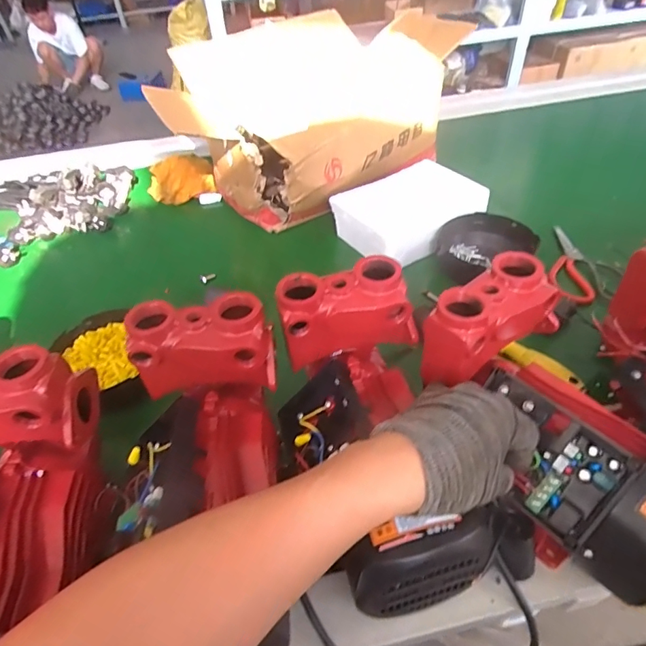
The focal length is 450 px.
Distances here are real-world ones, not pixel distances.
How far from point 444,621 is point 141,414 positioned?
1.278ft

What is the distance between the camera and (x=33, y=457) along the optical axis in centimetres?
38.4

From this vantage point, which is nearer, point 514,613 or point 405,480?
point 405,480

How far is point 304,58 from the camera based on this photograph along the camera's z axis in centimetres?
91.6

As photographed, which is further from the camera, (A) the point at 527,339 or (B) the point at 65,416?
(A) the point at 527,339

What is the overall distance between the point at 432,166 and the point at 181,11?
2.057 meters

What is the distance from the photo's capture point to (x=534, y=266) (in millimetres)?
391

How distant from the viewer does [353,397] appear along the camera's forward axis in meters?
0.397

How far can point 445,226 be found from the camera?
2.346 ft

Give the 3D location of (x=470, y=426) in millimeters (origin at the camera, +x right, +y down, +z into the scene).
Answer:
(98, 69, 296)

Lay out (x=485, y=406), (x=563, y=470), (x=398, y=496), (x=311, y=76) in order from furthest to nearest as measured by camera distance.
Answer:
(x=311, y=76) → (x=563, y=470) → (x=485, y=406) → (x=398, y=496)

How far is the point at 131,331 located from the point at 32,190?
0.659 meters

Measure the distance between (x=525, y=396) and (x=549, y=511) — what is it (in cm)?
9.3

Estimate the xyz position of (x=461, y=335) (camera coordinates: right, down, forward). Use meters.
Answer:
(0.109, 0.010, 0.351)

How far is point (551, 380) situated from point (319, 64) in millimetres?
802

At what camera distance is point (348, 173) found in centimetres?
73.6

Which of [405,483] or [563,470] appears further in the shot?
[563,470]

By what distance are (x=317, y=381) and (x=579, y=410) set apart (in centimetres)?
23.7

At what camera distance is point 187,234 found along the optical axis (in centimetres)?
94.0

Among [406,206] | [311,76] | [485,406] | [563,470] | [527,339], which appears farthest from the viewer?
[311,76]

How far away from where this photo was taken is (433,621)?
39.2cm

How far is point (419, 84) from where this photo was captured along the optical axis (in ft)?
2.768

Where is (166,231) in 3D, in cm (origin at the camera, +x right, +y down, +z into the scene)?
(-32.6, -19.0, 92.9)
